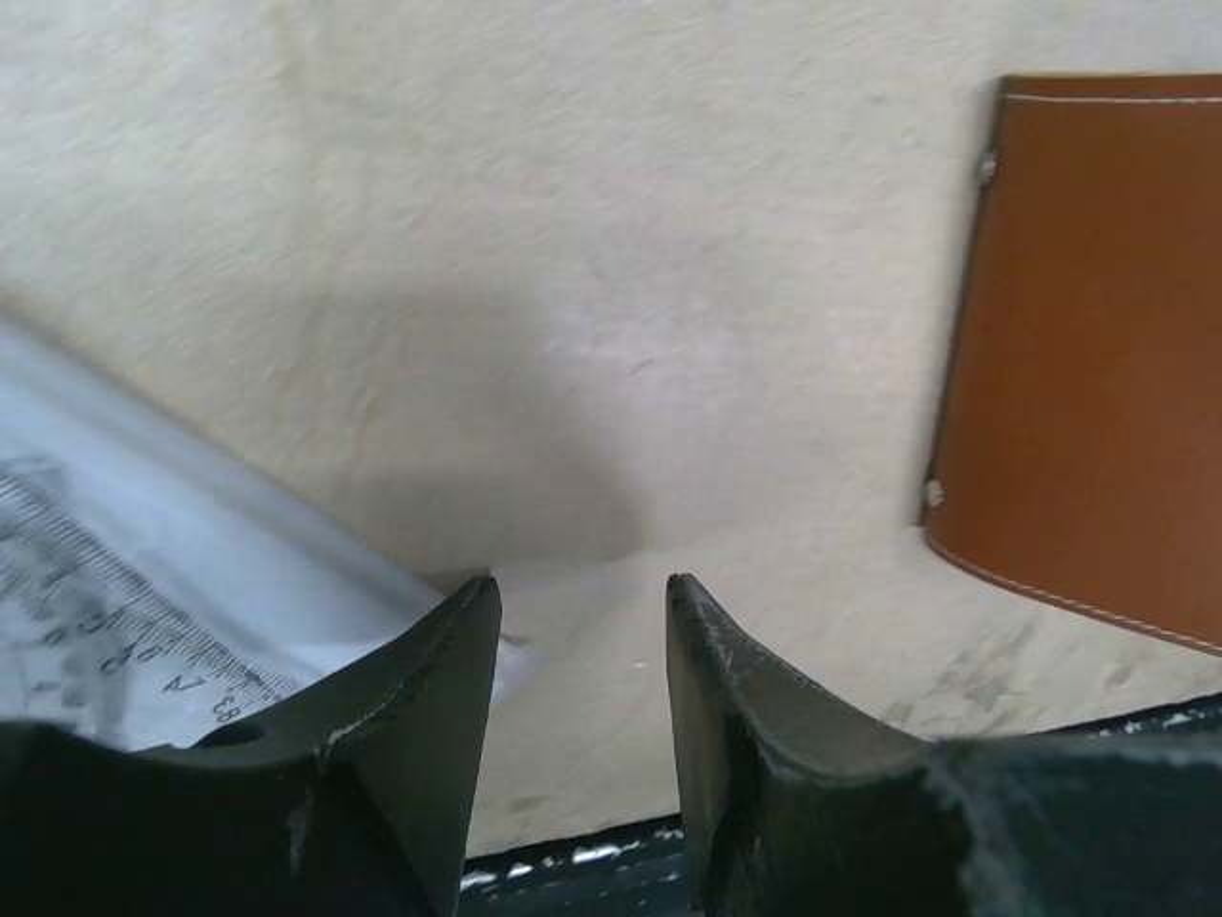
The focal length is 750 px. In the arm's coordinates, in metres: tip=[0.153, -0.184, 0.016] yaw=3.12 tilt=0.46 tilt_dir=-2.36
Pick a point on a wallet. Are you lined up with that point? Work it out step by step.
Wallet: at (1075, 478)
Where the gripper would land: (567, 564)
Error right in the picture ~ 0.095 m
Error up in the picture ~ 0.021 m
Picture right, in the arm's axes = (cos(yaw), sin(yaw)) = (cos(3.12), sin(3.12)) = (-1.000, 0.022)
Picture up, in the arm's axes = (-sin(yaw), cos(yaw)) = (-0.022, -1.000)
Move = error right * picture right + error up * picture up = 0.095 * (-1.000, 0.022) + 0.021 * (-0.022, -1.000) = (-0.095, -0.019) m
New position = tip + move = (0.153, -0.184) + (-0.095, -0.019) = (0.058, -0.203) m
Distance to move = sqrt((-0.095)**2 + (-0.019)**2) = 0.097 m
Lined up (within 0.02 m)? 0.097 >= 0.02, so no
